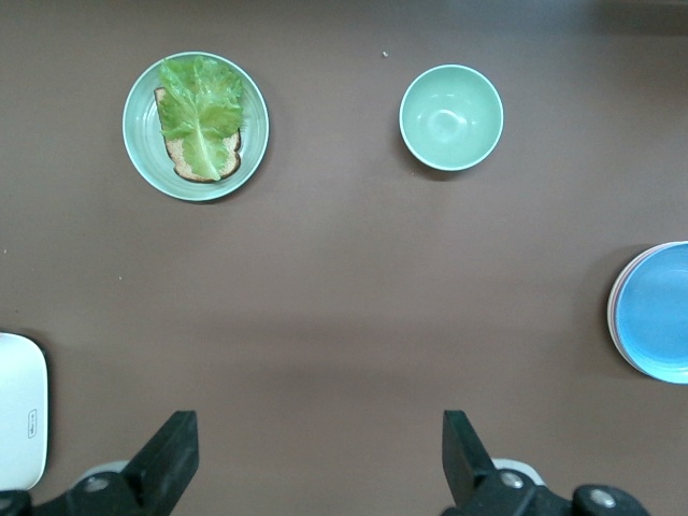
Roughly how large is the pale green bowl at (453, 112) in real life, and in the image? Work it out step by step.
True size ≈ 13.6 cm
Opposite edges: (450, 65), (450, 170)
Apparent size = 170 − 65 = 105 px
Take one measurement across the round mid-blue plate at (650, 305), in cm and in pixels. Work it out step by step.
True size ≈ 16.9 cm
Opposite edges: (648, 254), (648, 374)
Apparent size = 374 − 254 = 120 px
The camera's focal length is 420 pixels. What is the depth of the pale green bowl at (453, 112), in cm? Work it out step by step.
Depth = focal length × true size / apparent size = 420 × 13.6 / 105 = 54.4 cm
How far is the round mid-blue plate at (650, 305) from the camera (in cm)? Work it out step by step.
Depth = focal length × true size / apparent size = 420 × 16.9 / 120 = 59.1 cm
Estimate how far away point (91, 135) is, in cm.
58.7
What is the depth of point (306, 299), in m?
0.599
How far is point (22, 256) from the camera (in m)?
0.598
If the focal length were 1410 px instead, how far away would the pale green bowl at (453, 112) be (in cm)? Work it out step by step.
Depth = focal length × true size / apparent size = 1410 × 13.6 / 105 = 182.6 cm
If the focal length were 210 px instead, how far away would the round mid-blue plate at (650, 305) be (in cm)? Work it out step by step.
Depth = focal length × true size / apparent size = 210 × 16.9 / 120 = 29.6 cm
